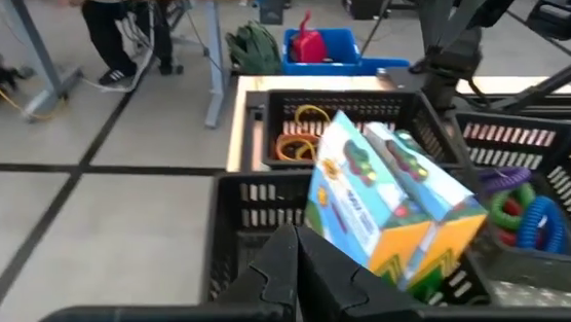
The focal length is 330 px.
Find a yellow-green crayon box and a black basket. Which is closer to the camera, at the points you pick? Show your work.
Yellow-green crayon box: at (364, 214), depth ≈ 15.8 cm
Black basket: at (396, 108), depth ≈ 32.9 cm
Compare the depths: 15.8 < 32.9
Answer: yellow-green crayon box
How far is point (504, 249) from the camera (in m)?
0.200
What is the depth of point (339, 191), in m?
0.180
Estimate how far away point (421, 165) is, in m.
0.165
